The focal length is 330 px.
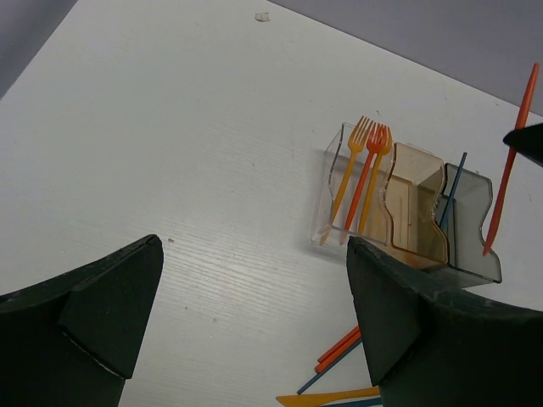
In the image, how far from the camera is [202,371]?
13.64 inches

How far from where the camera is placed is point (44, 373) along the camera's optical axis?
73 millimetres

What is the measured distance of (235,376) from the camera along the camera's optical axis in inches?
13.88

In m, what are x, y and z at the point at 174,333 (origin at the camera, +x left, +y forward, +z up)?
(0.097, 0.354, -0.136)

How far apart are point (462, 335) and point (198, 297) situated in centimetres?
34.2

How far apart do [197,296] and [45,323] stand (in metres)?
0.314

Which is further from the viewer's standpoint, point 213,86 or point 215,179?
point 213,86

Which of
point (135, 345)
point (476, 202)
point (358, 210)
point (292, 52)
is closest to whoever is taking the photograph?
point (135, 345)

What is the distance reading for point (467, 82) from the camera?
679mm

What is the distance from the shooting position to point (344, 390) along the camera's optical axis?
14.79 inches

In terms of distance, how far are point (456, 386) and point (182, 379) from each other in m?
0.330

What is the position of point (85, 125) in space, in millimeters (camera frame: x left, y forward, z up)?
(230, 422, 104)

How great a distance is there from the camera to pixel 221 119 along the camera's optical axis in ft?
1.571

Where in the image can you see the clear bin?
(333, 182)

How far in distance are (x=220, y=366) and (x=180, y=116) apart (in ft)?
1.062

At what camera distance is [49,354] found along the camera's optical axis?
73 millimetres

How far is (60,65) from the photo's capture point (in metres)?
0.447

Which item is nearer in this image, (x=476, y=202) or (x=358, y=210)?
(x=358, y=210)
